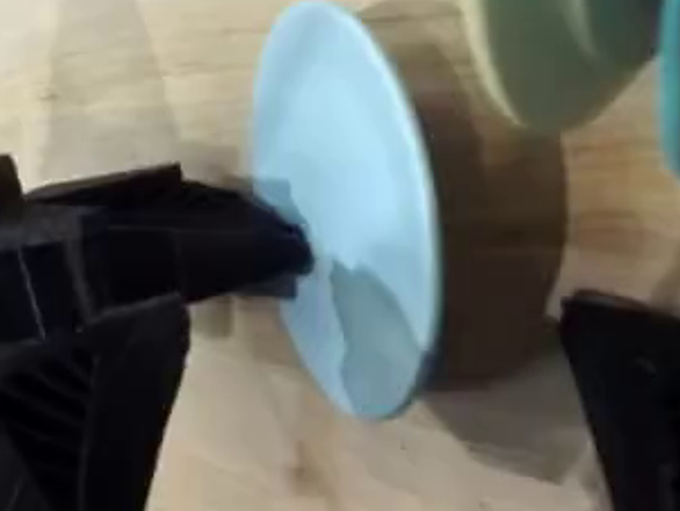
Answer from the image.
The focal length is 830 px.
the pale light-blue plate located at (351, 222) distance from viewpoint (metres) = 0.224
larger camera distance the spot at pixel (59, 315) or the spot at pixel (288, 279) = spot at pixel (288, 279)
Euclidean the pale light-blue plate located at (351, 222)–the spot at pixel (387, 107) (metres) = 0.044
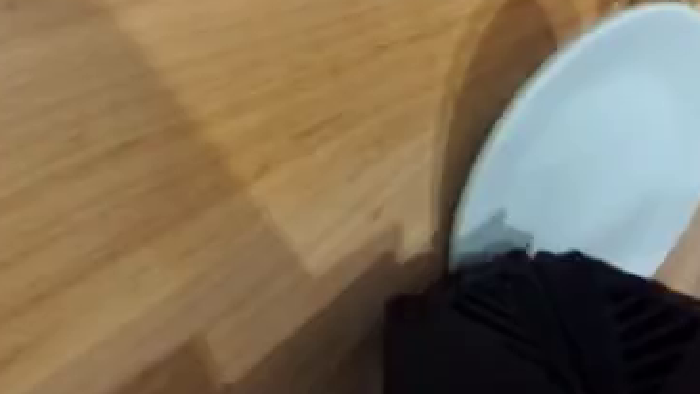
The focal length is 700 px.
the bench located at (50, 152) distance from viewpoint (metres) = 0.094
larger camera distance the pale plate located at (612, 134) or the spot at pixel (217, 8) = pale plate located at (612, 134)
Euclidean the pale plate located at (612, 134)–the spot at pixel (209, 186) (metres) = 0.126
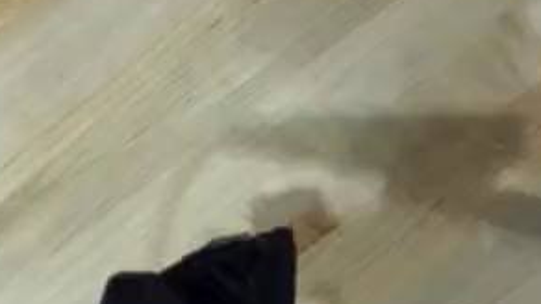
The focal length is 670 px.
the spot at pixel (91, 82) distance from viewpoint (metres) = 0.432
Euclidean the spot at pixel (482, 275)–the spot at pixel (441, 243) (metres) = 0.030
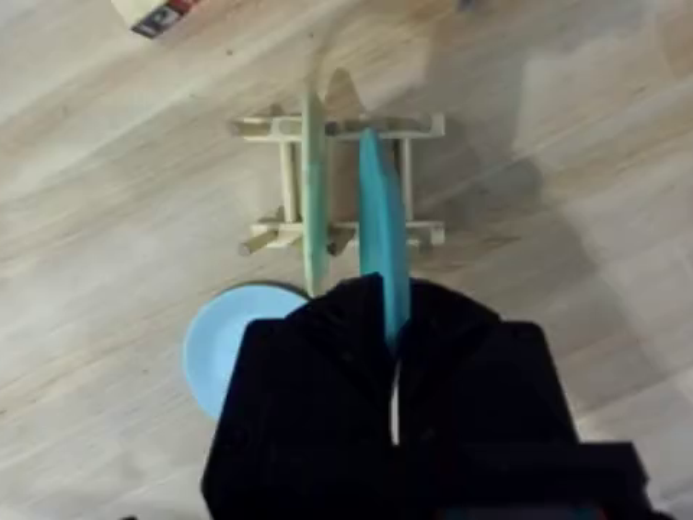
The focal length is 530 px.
the dish rack located at (340, 184) distance from viewpoint (metres) = 0.348
Euclidean the spot at pixel (571, 136)–the dish rack located at (340, 184) (metres) = 0.152
